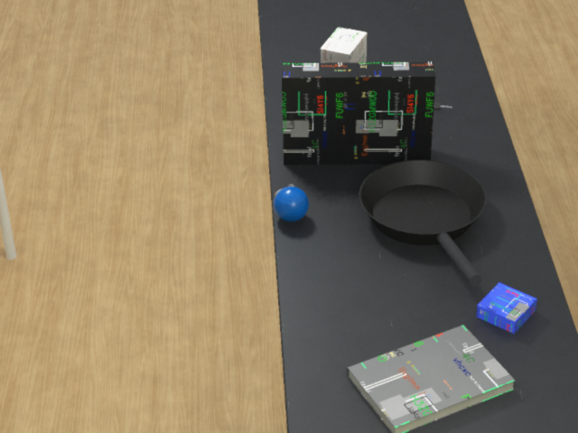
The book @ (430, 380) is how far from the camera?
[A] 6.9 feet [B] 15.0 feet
A
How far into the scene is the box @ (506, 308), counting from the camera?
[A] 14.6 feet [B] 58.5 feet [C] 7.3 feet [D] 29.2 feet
C
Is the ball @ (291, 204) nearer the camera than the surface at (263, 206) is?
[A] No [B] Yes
B
